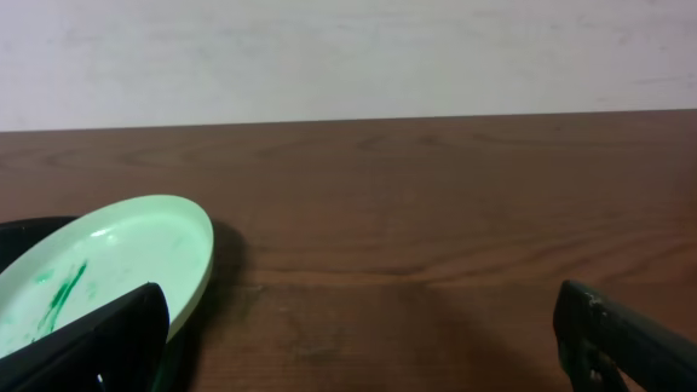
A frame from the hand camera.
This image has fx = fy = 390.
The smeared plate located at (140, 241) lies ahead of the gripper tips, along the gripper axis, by 22.4 cm.
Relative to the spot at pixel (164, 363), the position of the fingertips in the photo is higher.
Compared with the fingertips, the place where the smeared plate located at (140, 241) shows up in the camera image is higher.
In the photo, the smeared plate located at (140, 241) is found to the left of the gripper.
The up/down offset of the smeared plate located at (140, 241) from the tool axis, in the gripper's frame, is 13.3 cm down.
